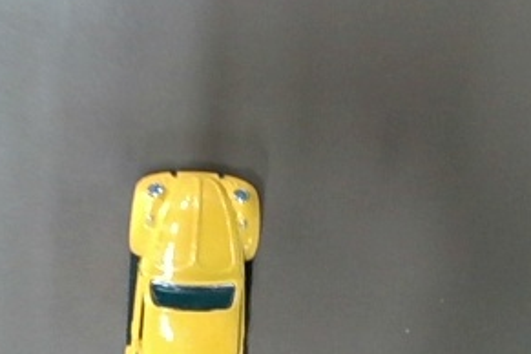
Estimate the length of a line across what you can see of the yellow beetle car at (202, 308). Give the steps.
Real span ≈ 4.2 cm
Edge pixels: (130, 305), (247, 310)
Span in pixels = √((247 − 130)² + (310 − 305)²) = 117 px
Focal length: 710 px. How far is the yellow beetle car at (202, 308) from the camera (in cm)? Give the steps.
Distance from the camera = focal length × real span / span in pixels = 710 × 4.2 / 117 = 25.5 cm
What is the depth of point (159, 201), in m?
0.250
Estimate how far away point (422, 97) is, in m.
0.271
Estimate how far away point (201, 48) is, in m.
0.260
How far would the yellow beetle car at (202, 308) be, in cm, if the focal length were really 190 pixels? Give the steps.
Distance from the camera = focal length × real span / span in pixels = 190 × 4.2 / 117 = 6.8 cm
